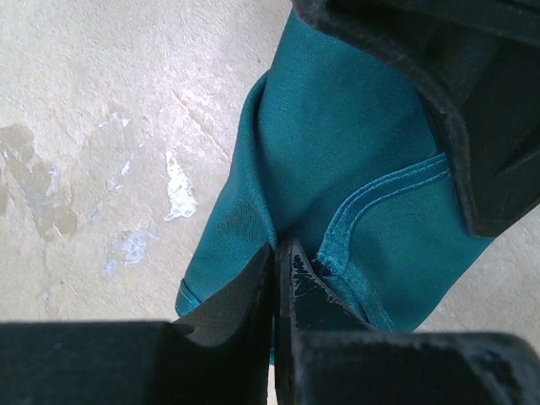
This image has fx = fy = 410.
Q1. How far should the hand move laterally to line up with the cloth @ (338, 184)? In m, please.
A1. 0.021m to the right, approximately.

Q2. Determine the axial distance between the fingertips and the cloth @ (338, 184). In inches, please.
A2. Around 0.8in to go.

